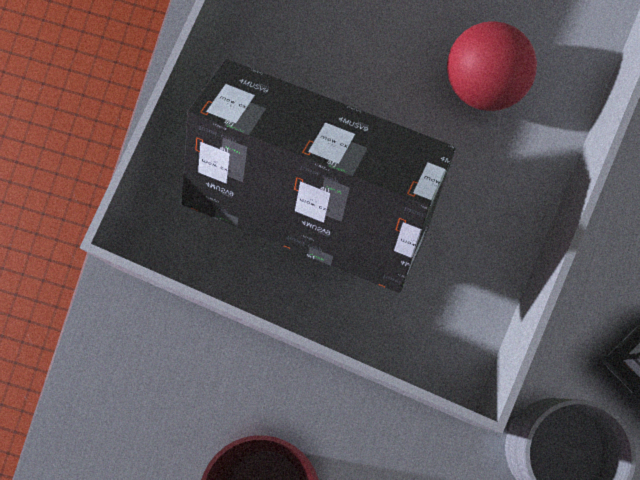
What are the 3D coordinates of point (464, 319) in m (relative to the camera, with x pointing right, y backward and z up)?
(0.110, -0.815, -0.060)

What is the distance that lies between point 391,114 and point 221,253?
0.17 metres

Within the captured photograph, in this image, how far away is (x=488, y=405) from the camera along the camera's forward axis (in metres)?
0.75

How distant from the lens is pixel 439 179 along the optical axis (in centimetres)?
67.3

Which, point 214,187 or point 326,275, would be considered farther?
point 326,275

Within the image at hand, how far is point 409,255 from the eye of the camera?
2.288ft

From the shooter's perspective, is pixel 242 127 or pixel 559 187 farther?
pixel 559 187

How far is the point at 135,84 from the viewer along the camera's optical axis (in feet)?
4.82

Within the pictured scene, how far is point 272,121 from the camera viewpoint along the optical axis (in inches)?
26.95

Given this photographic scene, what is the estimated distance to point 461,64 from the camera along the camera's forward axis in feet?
2.58

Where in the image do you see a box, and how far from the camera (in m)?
(312, 173), 0.677 m

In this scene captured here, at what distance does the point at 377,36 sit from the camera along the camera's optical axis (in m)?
0.84

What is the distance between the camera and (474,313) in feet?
2.67

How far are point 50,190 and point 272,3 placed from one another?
2.283 ft

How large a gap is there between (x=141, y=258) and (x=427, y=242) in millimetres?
219

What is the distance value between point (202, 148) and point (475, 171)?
9.30 inches

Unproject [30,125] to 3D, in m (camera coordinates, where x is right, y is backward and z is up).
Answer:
(-0.395, -1.462, 0.156)

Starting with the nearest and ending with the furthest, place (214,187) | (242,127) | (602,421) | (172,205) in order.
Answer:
(242,127) → (214,187) → (602,421) → (172,205)
